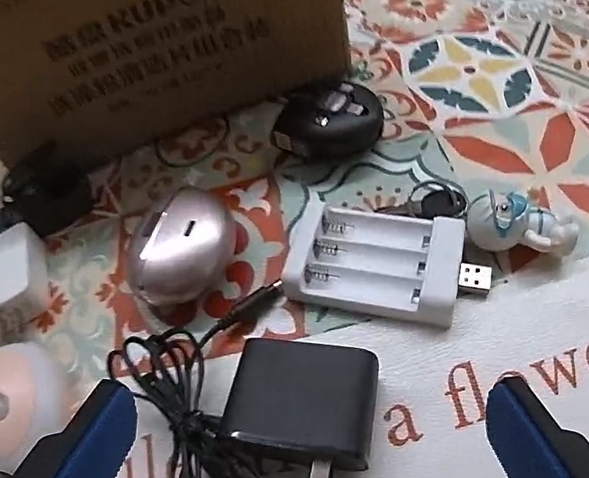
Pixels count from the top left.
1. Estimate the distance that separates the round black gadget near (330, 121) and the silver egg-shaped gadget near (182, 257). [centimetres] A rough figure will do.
10 cm
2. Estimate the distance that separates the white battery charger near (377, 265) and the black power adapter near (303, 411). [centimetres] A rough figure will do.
8 cm
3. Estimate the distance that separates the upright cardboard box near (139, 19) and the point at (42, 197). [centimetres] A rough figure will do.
11 cm
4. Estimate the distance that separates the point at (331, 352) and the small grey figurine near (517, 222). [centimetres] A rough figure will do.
9 cm
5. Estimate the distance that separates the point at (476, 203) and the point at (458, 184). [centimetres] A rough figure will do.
4 cm
